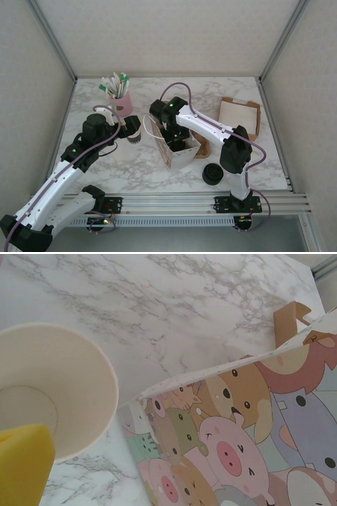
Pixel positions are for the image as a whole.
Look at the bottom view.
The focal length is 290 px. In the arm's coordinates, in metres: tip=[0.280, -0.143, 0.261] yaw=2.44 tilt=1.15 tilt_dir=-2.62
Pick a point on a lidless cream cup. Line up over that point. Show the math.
Lidless cream cup: at (34, 386)
Going straight down, the gripper lands at: (36, 485)
Gap right in the image ≈ -0.030 m
Gap up in the image ≈ 0.078 m
Image right, in the arm's axes = (cos(yaw), sin(yaw)) = (cos(2.44), sin(2.44)) = (-0.764, 0.645)
Image up, in the arm's axes = (-sin(yaw), cos(yaw)) = (-0.645, -0.764)
Move = gap right * image right + gap up * image up = -0.030 * (-0.764, 0.645) + 0.078 * (-0.645, -0.764) = (-0.027, -0.079) m
Target = tip + move = (0.280, -0.143) + (-0.027, -0.079) = (0.253, -0.222) m
Distance to move = sqrt((-0.027)^2 + (-0.079)^2) = 0.083 m
Lined up before moving (within 0.02 m)? 0.083 >= 0.02, so no
